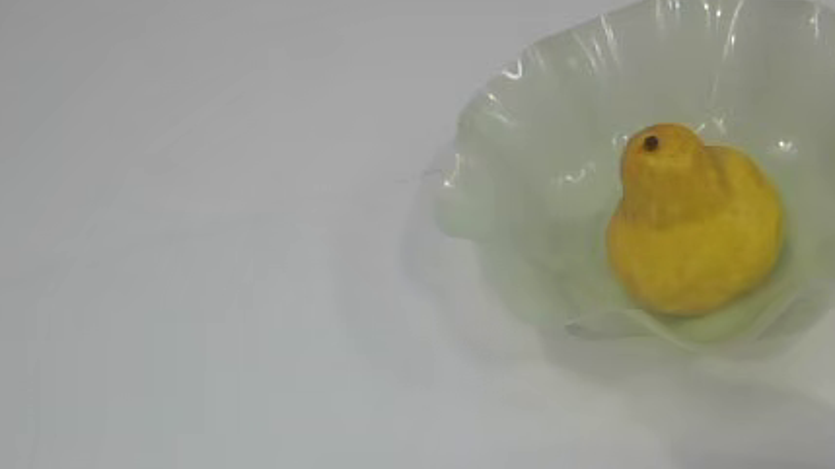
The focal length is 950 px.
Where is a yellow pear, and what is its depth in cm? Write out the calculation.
Position in the image: (693, 228)
Opposite edges: (677, 316), (714, 147)
Size in pixels = √((714 - 677)² + (316 - 147)²) = 173 px
Physical size ≈ 7.0 cm
Distance = focal length · physical size / size in pixels = 950 · 7.0 / 173 = 38.4 cm
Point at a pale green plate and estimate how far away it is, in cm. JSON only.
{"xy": [520, 109], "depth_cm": 46.5}
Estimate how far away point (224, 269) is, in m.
0.497
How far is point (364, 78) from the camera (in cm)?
57.7
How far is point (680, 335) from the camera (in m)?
0.414
